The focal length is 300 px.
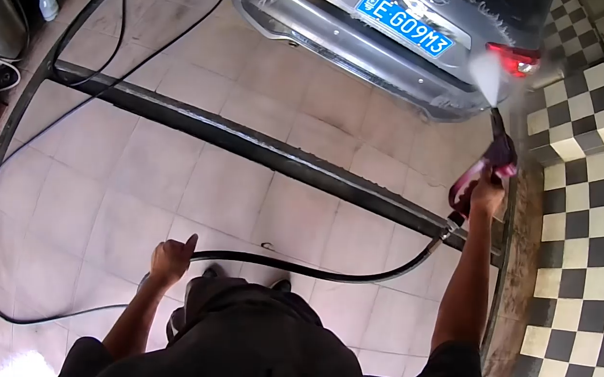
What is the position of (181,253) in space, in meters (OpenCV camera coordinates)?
(-0.212, 0.110, 0.483)

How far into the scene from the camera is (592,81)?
1529 millimetres

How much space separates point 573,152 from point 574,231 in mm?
731

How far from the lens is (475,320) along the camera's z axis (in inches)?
14.55

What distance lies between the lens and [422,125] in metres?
1.844

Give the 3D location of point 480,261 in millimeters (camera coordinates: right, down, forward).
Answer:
(295, 119, 421)

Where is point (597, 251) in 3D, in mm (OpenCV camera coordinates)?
(2516, 490, 1546)

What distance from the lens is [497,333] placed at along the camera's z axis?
1.798m

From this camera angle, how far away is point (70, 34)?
45.54 inches

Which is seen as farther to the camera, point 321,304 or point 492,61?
point 321,304

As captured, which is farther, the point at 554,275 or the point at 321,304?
the point at 554,275

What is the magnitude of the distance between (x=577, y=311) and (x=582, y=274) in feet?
1.082

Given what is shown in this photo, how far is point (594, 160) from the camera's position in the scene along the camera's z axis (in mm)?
1695

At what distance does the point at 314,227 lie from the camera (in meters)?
1.499

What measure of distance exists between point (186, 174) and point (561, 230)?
2983 millimetres

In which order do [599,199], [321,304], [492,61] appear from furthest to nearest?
[599,199] > [321,304] > [492,61]

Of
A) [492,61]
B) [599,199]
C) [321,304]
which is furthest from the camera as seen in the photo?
[599,199]

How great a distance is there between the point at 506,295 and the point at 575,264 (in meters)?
0.779

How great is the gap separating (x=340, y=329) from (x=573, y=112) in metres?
2.687

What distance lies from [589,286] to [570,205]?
2.567 ft

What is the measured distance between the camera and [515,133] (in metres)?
2.172

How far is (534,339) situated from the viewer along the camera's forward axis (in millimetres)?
1771
